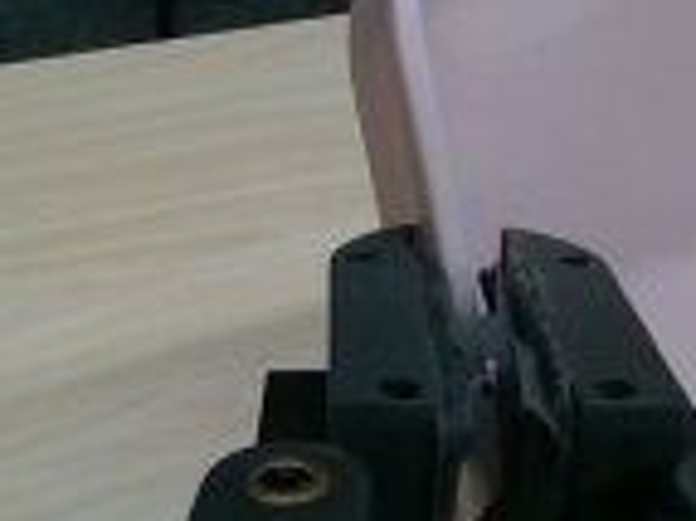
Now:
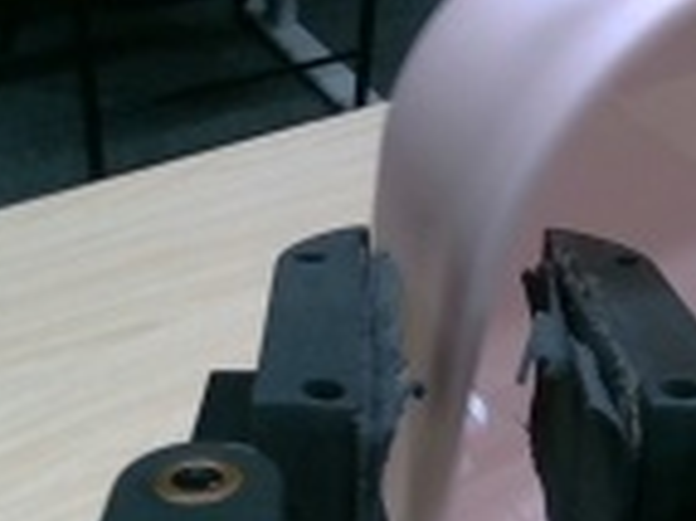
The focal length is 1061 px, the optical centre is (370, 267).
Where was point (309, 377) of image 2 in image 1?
on the gripper
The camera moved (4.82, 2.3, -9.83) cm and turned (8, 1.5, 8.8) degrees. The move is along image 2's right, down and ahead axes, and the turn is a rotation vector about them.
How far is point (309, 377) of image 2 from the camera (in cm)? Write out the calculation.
Same point in image 1: it moves with the camera, so can't triangulate
Depth by eye ~ 7.9 cm
